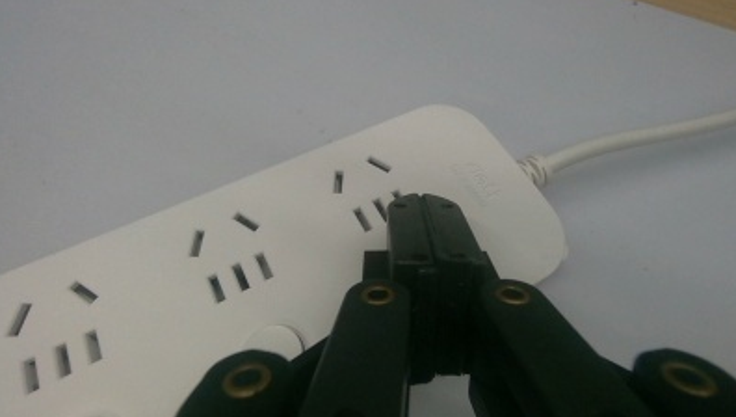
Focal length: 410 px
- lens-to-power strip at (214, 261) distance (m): 0.111
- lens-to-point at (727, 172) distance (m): 0.173
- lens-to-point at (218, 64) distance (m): 0.184
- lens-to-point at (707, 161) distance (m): 0.176
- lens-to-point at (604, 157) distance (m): 0.173
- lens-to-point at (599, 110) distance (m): 0.186
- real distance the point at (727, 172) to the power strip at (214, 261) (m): 0.211
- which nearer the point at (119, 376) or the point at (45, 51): point at (119, 376)
